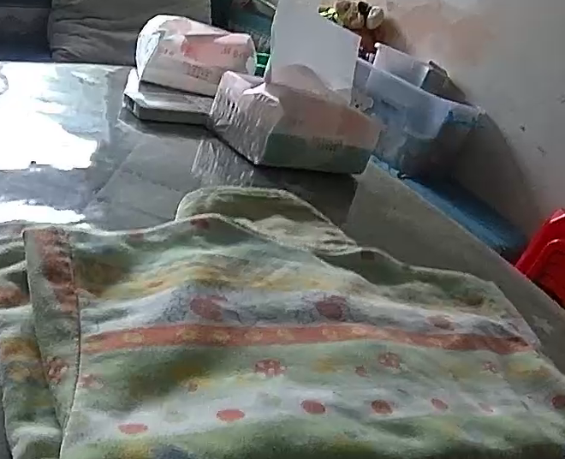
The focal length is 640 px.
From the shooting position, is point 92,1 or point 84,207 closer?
point 84,207

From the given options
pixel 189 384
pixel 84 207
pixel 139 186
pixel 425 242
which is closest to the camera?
pixel 189 384

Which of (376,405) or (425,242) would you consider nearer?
(376,405)

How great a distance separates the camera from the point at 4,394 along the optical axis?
20.0 centimetres

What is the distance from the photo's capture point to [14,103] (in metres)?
0.478

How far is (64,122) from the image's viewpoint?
474 mm

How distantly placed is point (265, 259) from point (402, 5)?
198.0cm

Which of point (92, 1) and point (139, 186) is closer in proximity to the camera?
point (139, 186)

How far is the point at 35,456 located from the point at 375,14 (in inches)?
83.70

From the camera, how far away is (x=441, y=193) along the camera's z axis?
69.21 inches

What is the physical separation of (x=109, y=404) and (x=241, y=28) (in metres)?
2.299

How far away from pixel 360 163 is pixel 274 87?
0.360 ft

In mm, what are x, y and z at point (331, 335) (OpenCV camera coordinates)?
(23, 47, 285)

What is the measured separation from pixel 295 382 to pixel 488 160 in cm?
179.3

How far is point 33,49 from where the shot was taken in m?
1.866

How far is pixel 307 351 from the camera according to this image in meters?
0.267

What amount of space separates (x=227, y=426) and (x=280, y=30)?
0.393 m

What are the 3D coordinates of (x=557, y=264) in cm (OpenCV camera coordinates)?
(65.2, 5.2, 141.2)

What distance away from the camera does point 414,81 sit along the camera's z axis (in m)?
1.805

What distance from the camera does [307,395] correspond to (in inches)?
9.34

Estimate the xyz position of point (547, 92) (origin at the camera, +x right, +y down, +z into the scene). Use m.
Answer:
(0.787, -0.433, 1.752)

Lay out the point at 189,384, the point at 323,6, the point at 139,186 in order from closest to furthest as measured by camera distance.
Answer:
1. the point at 189,384
2. the point at 139,186
3. the point at 323,6

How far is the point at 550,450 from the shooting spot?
11.21 inches
